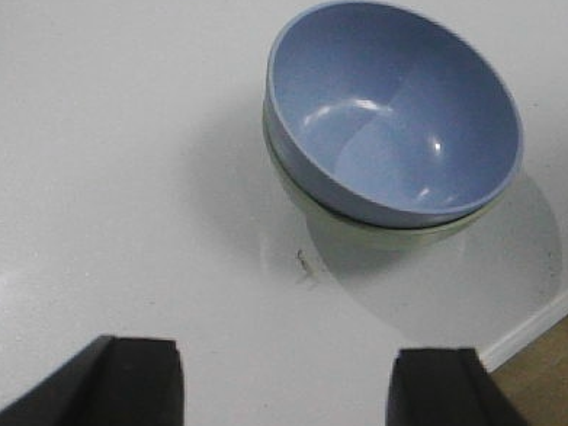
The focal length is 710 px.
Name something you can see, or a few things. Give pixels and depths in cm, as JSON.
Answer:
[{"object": "blue bowl", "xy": [395, 109], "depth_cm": 41.0}, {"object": "green bowl", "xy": [400, 237], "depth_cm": 33.3}]

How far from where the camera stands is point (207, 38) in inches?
18.37

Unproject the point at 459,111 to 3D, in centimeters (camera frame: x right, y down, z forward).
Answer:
(9.8, -5.7, 39.7)

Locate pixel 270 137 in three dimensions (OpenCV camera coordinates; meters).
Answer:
(-0.006, -0.037, 0.346)

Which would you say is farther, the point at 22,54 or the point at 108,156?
the point at 22,54

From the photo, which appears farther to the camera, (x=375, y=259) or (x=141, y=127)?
(x=141, y=127)

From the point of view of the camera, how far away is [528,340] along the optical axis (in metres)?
0.368

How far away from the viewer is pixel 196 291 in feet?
1.230

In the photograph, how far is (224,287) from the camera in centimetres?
37.7

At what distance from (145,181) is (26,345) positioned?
0.362 ft

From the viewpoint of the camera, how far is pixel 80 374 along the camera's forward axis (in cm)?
10.1

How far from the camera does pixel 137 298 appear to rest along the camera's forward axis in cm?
37.2

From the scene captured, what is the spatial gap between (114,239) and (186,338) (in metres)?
0.071

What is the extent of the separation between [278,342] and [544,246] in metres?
0.160

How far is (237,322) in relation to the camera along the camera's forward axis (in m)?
0.367

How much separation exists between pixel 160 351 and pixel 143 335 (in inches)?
10.22

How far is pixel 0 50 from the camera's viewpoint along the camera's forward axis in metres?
0.455

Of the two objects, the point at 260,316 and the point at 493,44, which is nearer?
the point at 260,316
